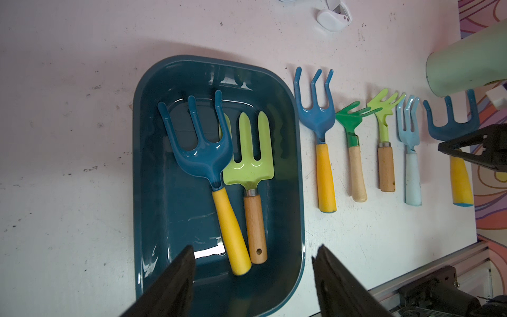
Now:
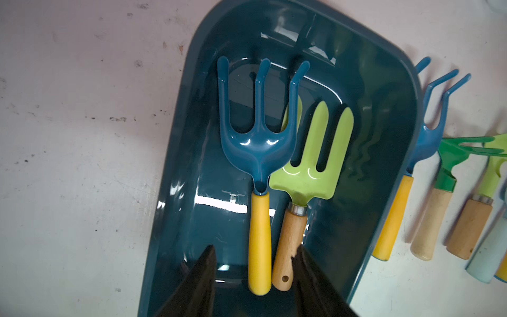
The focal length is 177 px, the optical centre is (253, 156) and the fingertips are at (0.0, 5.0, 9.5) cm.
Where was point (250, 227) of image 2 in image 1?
[218, 219]
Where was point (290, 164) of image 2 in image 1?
[234, 162]
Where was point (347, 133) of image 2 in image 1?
[266, 127]
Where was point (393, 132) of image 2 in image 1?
[290, 117]
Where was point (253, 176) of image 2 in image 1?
[208, 178]
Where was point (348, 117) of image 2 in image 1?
[263, 117]
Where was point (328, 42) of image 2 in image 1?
[235, 76]
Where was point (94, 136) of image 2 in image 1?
[72, 187]
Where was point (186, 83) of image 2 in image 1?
[136, 127]
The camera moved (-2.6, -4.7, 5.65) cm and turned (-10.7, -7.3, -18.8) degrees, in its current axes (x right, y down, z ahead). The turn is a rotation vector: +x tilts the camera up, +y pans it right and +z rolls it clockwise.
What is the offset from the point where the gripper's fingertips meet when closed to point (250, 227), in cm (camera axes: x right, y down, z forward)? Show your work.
Same point in image 1: (218, 219)
Lens distortion: small
Without the rotation = (218, 219) rotated by (10.7, 7.3, 18.8) degrees = (230, 173)
Shift in y = 173 - 227 = -54 px
Pixels from centre = 173 - 156 = 17 px
Depth = (focal length × move down - pixels from centre × move ahead) / shift = (177 × (-4.7) - 17 × 5.65) / (-54) = (-831.9 - 96.05) / (-54) = -927.95 / (-54) = 17.2 cm
Right of the camera ≈ -0.3 cm
Down from the camera ≈ 6.5 cm
Offset = (right, down, depth) - fingertips = (-0.3, 6.5, 17.2) - (0.0, 5.0, 9.5) = (-0.3, 1.5, 7.7) cm
Between the fingers? no
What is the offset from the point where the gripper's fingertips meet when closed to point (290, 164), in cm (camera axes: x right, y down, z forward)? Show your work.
Same point in image 1: (234, 162)
Lens distortion: small
Without the rotation = (234, 162) rotated by (10.7, 7.3, 18.8) degrees = (261, 127)
Shift in y = 127 - 164 = -37 px
Pixels from centre = 127 - 156 = -29 px
Depth = (focal length × move down - pixels from centre × move ahead) / shift = (177 × (-4.7) - (-29) × 5.65) / (-37) = (-831.9 - (-163.85)) / (-37) = -668.05 / (-37) = 18.1 cm
Right of the camera = (x - centre x) × depth / focal length = (290 - 253) × 18.1 / 177 = 3.8 cm
Down from the camera = (y - centre y) × depth / focal length = (164 - 156) × 18.1 / 177 = 0.8 cm
Offset = (right, down, depth) - fingertips = (3.8, 0.8, 18.1) - (0.0, 5.0, 9.5) = (3.8, -4.2, 8.6) cm
Between the fingers? no
